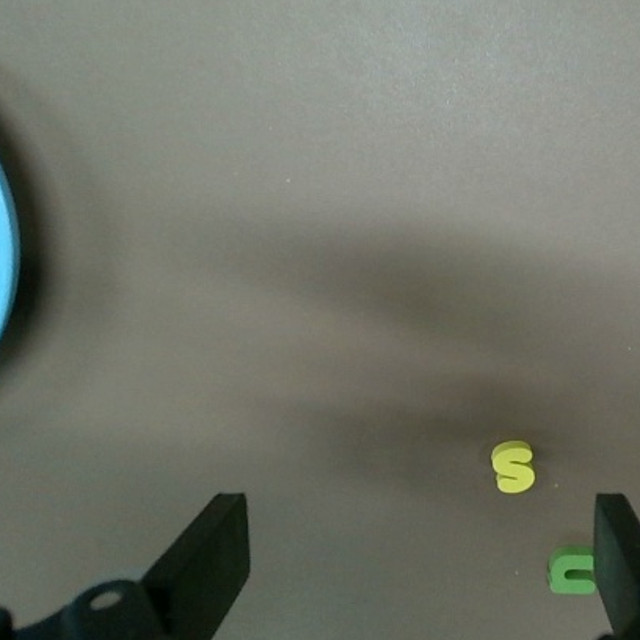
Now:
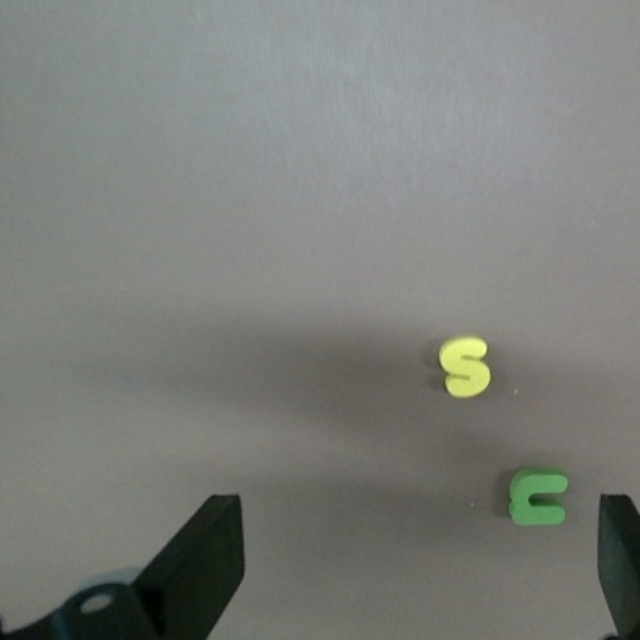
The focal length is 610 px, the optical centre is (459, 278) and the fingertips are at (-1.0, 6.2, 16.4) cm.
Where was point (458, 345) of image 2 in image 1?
[507, 452]
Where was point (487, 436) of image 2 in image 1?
[529, 521]
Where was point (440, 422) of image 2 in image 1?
[490, 508]
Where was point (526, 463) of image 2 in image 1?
[563, 542]
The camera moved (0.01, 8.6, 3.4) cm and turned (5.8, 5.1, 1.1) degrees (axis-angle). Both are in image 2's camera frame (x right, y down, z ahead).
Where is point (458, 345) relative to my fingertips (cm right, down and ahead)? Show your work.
Match in image 1: (507, 452)
Lens distortion: small
With the camera's turn undone = (507, 452) rotated by (-5.8, -5.1, -1.1) degrees = (457, 520)
Parallax in y = 520 − 345 = 175 px
Pixels from centre = 520 − 278 = 242 px
Depth = (focal length × move down − pixels from centre × move ahead) ÷ parallax = (610 × 8.6 − 242 × 3.4) ÷ 175 = (5246 − 822.8) ÷ 175 = 4423.2 ÷ 175 = 25.3 cm
Right of the camera = (x − centre x) × depth ÷ focal length = (458 − 459) × 25.3 ÷ 610 = 0.0 cm
Down from the camera = (y − centre y) × depth ÷ focal length = (345 − 278) × 25.3 ÷ 610 = 2.8 cm
Offset = (right, down, depth) − fingertips = (0.0, 2.8, 25.3) − (-1.0, 6.2, 16.4) = (1.0, -3.4, 8.9) cm
Would the fingertips close on that exact spot? no
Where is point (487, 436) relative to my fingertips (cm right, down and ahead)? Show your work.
Match in image 1: (529, 521)
Lens distortion: small
With the camera's turn undone = (529, 521) rotated by (-5.8, -5.1, -1.1) degrees = (482, 593)
Parallax in y = 593 − 436 = 157 px
Pixels from centre = 593 − 278 = 315 px
Depth = (focal length × move down − pixels from centre × move ahead) ÷ parallax = (610 × 8.6 − 315 × 3.4) ÷ 157 = (5246 − 1071) ÷ 157 = 4175 ÷ 157 = 26.6 cm
Right of the camera = (x − centre x) × depth ÷ focal length = (487 − 459) × 26.6 ÷ 610 = 1.2 cm
Down from the camera = (y − centre y) × depth ÷ focal length = (436 − 278) × 26.6 ÷ 610 = 6.9 cm
Offset = (right, down, depth) − fingertips = (1.2, 6.9, 26.6) − (-1.0, 6.2, 16.4) = (2.2, 0.7, 10.2) cm
Would the fingertips close on that exact spot? no
